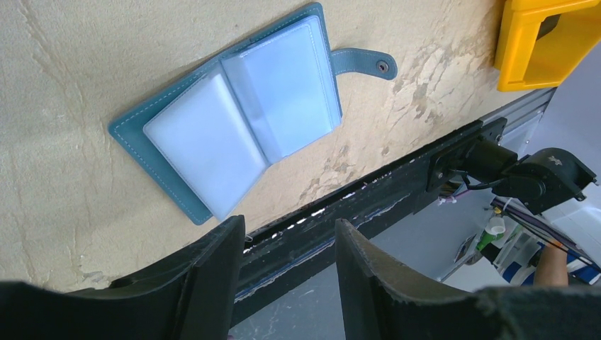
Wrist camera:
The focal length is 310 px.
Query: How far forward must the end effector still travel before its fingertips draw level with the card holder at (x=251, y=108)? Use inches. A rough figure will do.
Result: About 4 inches along the axis.
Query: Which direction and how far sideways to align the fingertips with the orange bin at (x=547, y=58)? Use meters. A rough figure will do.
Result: Looks like 0.33 meters to the right.
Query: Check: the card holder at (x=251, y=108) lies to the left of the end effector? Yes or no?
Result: yes
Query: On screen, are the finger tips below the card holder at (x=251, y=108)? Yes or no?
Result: Yes.
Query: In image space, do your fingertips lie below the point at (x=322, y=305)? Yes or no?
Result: No.
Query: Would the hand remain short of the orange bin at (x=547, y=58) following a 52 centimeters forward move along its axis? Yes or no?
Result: no
